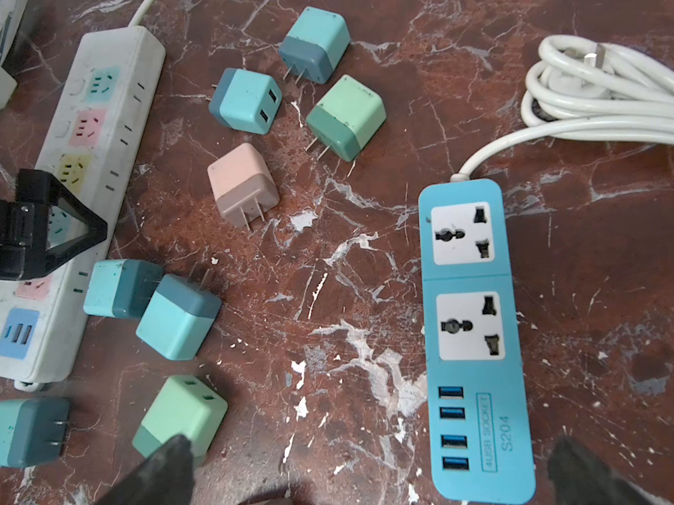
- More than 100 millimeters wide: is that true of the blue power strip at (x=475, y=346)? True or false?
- false
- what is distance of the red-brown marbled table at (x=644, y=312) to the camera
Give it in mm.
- Close to 204 millimeters.
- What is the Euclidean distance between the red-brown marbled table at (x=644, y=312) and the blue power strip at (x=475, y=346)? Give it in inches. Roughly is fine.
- That's roughly 4 inches.
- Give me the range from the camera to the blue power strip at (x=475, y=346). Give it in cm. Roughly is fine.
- 19 centimeters.
